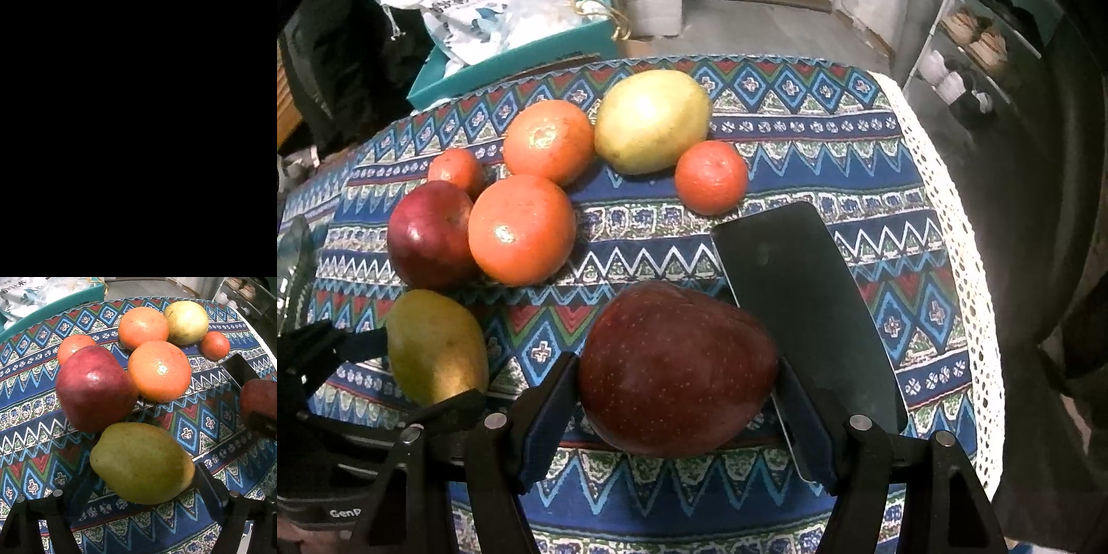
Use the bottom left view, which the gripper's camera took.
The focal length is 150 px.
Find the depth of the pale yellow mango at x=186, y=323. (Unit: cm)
It's 15.2 cm away.
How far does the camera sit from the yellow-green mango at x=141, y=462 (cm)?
Roughly 8.3 cm from the viewpoint.
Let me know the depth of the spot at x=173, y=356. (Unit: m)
Maybe 0.124 m.
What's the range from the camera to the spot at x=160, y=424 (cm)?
I'd say 15.7 cm.
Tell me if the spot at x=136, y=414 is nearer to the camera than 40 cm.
yep
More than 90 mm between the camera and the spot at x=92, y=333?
yep
